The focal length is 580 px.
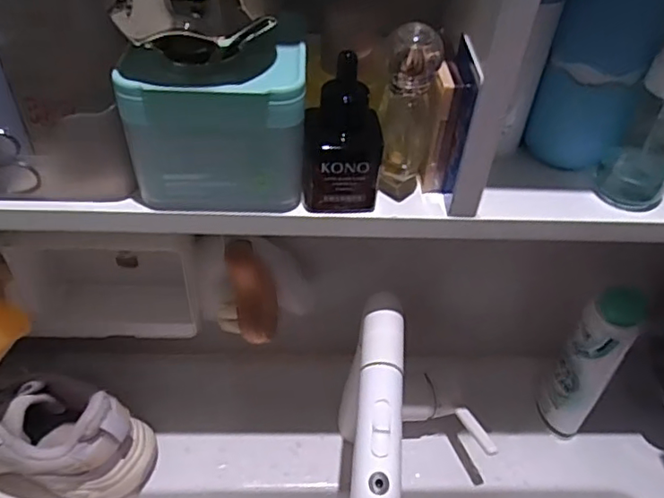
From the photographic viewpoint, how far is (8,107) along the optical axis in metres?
0.304

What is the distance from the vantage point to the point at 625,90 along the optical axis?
32.7 centimetres

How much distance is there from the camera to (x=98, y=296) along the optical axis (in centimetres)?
51.8

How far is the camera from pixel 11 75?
29.9cm

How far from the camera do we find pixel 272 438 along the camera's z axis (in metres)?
0.556

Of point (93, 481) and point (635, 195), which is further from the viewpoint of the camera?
point (93, 481)

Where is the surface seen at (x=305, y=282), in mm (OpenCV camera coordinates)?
(-24, 30, 514)

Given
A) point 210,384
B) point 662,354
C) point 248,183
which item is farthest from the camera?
point 210,384

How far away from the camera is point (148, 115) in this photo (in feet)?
0.918

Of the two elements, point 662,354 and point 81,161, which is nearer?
point 81,161

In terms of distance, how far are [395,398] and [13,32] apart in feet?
0.936

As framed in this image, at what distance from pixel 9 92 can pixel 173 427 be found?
383mm

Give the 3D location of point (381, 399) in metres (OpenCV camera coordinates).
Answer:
(0.030, 0.091, 0.351)

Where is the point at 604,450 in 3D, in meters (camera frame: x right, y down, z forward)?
(0.263, 0.195, 0.562)

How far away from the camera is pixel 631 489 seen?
1.743 feet

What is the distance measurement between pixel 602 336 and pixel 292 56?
0.338 metres

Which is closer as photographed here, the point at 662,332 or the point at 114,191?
the point at 114,191

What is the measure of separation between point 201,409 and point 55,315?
178 mm

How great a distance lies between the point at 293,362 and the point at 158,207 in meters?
0.308

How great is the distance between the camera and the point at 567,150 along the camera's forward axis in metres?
0.360

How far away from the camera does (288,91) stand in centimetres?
27.9

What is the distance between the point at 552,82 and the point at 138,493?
0.466 meters

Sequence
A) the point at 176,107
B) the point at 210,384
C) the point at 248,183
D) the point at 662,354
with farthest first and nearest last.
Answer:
the point at 210,384, the point at 662,354, the point at 248,183, the point at 176,107
